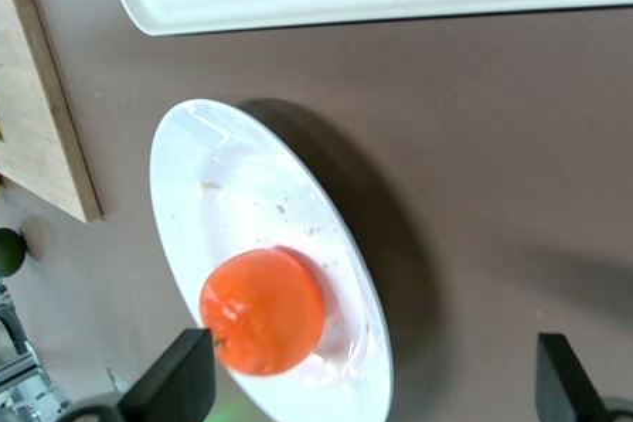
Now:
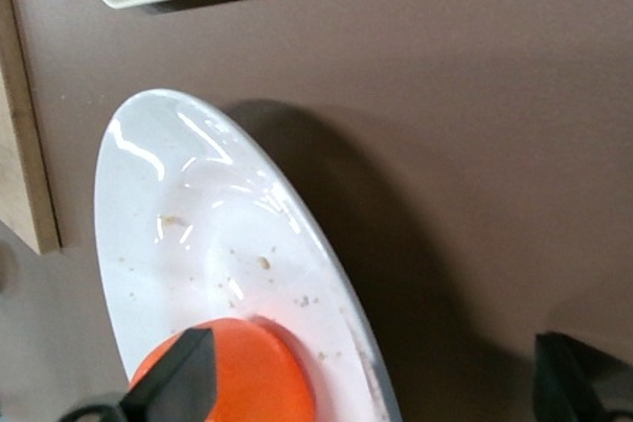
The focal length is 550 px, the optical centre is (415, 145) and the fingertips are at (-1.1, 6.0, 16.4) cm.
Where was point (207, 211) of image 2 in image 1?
[235, 177]
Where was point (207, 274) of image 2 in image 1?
[238, 221]
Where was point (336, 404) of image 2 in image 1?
[338, 297]
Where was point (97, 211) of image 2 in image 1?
[152, 184]
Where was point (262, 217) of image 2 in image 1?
[277, 178]
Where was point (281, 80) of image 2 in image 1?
[279, 85]
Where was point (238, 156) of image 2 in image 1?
[258, 139]
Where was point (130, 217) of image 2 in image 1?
[178, 185]
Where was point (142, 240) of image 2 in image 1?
[187, 201]
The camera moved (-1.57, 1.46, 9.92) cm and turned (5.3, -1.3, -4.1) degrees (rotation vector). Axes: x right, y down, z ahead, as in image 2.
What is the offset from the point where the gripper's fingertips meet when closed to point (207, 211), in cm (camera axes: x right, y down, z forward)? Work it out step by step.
Same point in image 1: (235, 177)
Lens distortion: small
Without the rotation = (235, 177) rotated by (-5.3, 1.3, 4.1) degrees = (244, 215)
Disparity in x = 244 - 207 = 37 px
Pixels from centre = 244 - 415 = -171 px
Depth = (focal length * move right - pixels from centre * move ahead) / disparity = (550 * (-1.57) - (-171) * 9.92) / 37 = (-863.5 - (-1696.32)) / 37 = 832.82 / 37 = 22.5 cm
Right of the camera = (x - centre x) * depth / focal length = (207 - 415) * 22.5 / 550 = -8.5 cm
Down from the camera = (y - centre y) * depth / focal length = (211 - 145) * 22.5 / 550 = 2.7 cm
Offset = (right, down, depth) - fingertips = (-8.5, 2.7, 22.5) - (-1.1, 6.0, 16.4) = (-7.4, -3.3, 6.1) cm
Would closing now pinch that exact spot? no
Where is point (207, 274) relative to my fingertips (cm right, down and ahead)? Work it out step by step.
Same point in image 1: (238, 221)
Lens distortion: small
Without the rotation = (238, 221) rotated by (-5.3, 1.3, 4.1) degrees = (242, 260)
Disparity in x = 242 - 207 = 35 px
Pixels from centre = 242 - 415 = -173 px
Depth = (focal length * move right - pixels from centre * move ahead) / disparity = (550 * (-1.57) - (-173) * 9.92) / 35 = (-863.5 - (-1716.16)) / 35 = 852.66 / 35 = 24.4 cm
Right of the camera = (x - centre x) * depth / focal length = (207 - 415) * 24.4 / 550 = -9.2 cm
Down from the camera = (y - centre y) * depth / focal length = (274 - 145) * 24.4 / 550 = 5.7 cm
Offset = (right, down, depth) - fingertips = (-9.2, 5.7, 24.4) - (-1.1, 6.0, 16.4) = (-8.1, -0.3, 8.0) cm
Would closing now pinch that exact spot? no
